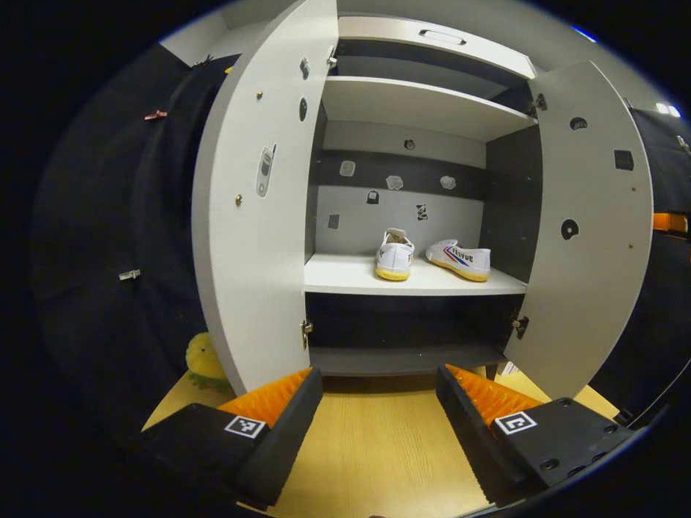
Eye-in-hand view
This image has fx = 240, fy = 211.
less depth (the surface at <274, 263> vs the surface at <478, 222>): The surface at <274, 263>.
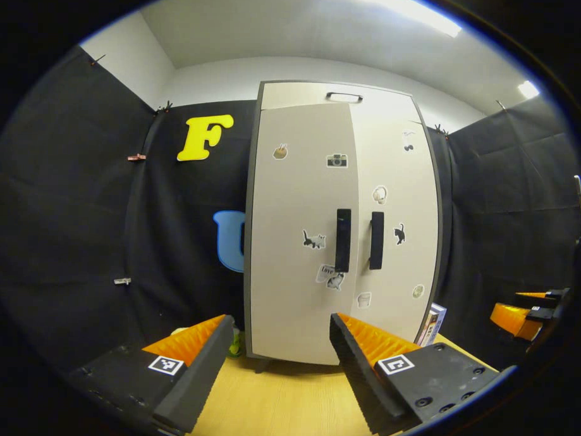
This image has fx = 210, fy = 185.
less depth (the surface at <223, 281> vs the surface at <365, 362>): The surface at <365, 362>.
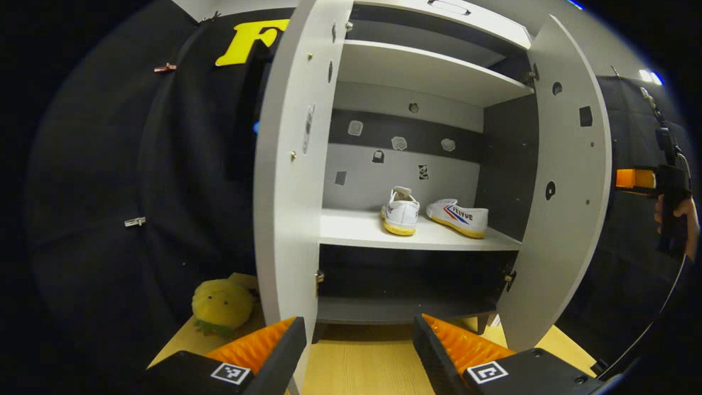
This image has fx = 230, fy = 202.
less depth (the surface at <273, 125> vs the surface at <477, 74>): The surface at <273, 125>.
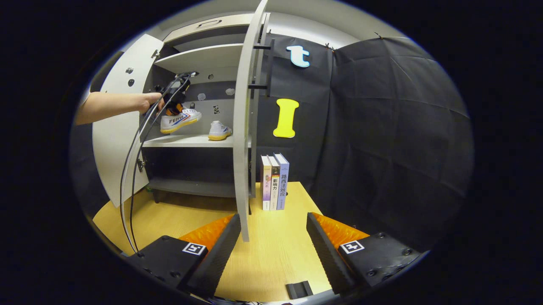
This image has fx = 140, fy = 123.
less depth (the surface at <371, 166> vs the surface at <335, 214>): The surface at <371, 166>.
